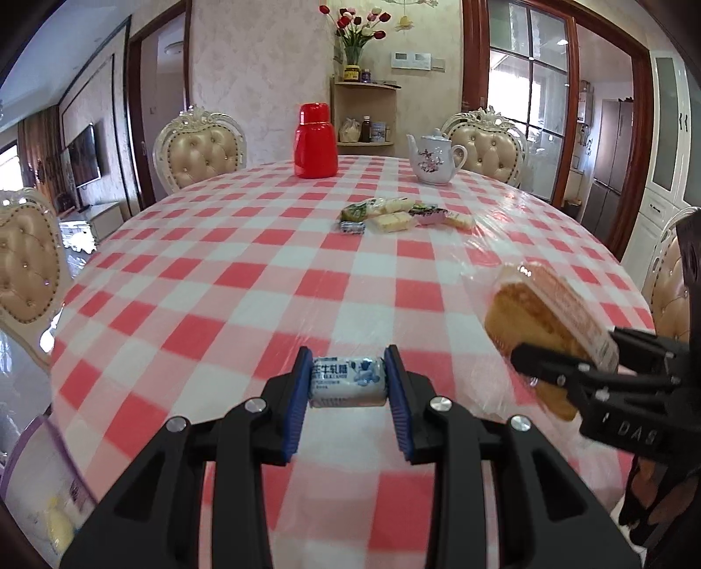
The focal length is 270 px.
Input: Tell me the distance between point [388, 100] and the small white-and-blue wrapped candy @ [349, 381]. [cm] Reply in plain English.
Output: About 172.0 cm.
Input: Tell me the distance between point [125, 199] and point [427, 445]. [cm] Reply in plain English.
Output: About 326.4 cm.
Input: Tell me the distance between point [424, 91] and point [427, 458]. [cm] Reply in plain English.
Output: About 178.4 cm.
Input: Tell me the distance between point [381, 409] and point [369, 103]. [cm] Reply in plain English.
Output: About 166.5 cm.
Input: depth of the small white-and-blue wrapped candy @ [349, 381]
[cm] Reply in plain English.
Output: That's 11.1 cm.
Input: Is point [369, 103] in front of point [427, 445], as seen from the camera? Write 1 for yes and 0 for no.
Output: 0
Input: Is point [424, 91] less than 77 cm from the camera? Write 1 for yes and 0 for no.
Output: 0
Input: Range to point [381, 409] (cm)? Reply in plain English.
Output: About 18.7 cm.
